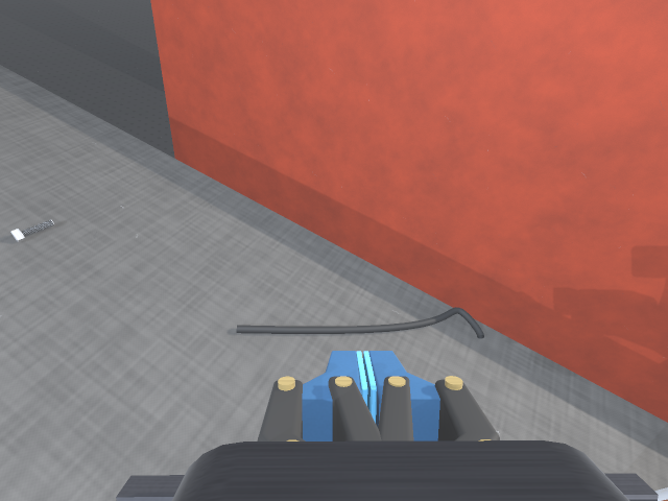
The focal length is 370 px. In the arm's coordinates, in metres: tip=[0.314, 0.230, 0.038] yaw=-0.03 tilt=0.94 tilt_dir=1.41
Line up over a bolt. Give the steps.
Bolt: at (29, 231)
Going straight down, the gripper lands at: (312, 468)
Error right in the picture ≈ -0.247 m
Error up in the picture ≈ 0.174 m
Picture right, in the arm's axes = (cos(yaw), sin(yaw)) = (cos(-0.03), sin(-0.03)) = (1.000, -0.030)
Picture up, in the arm's axes = (-sin(yaw), cos(yaw)) = (0.030, 1.000)
Move = error right × picture right + error up × picture up = -0.247 × (1.000, -0.030) + 0.174 × (0.030, 1.000) = (-0.242, 0.181) m
New position = tip + move = (0.314, 0.230) + (-0.242, 0.181) = (0.072, 0.411) m
Distance to move = √((-0.242)² + 0.181²) = 0.302 m
Lined up before the move (within 0.02 m)? 0.302 ≥ 0.02, so no
